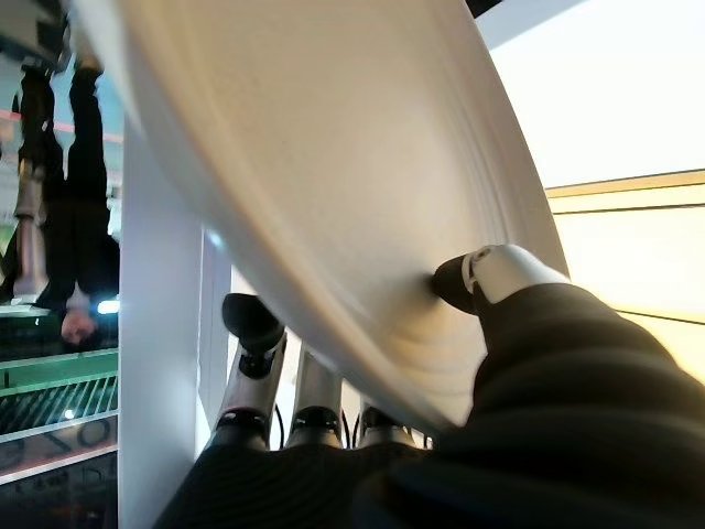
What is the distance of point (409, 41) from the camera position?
0.145 m

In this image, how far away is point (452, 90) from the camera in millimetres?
155

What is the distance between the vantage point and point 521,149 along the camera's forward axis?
0.160 metres

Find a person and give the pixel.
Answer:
(61, 187)

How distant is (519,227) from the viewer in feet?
0.522

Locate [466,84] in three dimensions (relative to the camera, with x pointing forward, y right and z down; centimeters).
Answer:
(15.6, 5.5, -8.5)

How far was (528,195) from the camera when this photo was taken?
161 millimetres

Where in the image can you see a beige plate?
(332, 187)

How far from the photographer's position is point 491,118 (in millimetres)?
159

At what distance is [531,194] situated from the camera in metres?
0.161

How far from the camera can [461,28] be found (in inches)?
6.00
